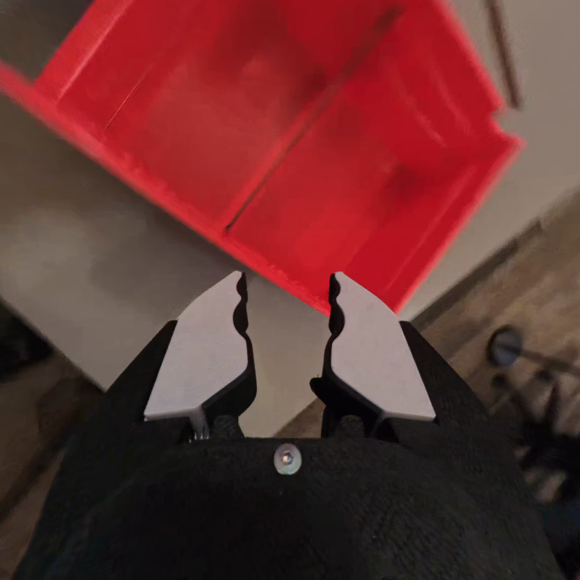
* **larger camera distance the spot at (479, 295) or the spot at (22, 223):** spot at (479, 295)
* **camera proximity the spot at (95, 317) vs the spot at (523, 420):** spot at (95, 317)
* **the spot at (22, 223) → the spot at (479, 295) length (m):** 1.666
* **the spot at (552, 175) rearward offset from the spot at (324, 283) (m):** 0.067
* **3D dist the spot at (324, 283) to the spot at (552, 175) (m):** 0.381
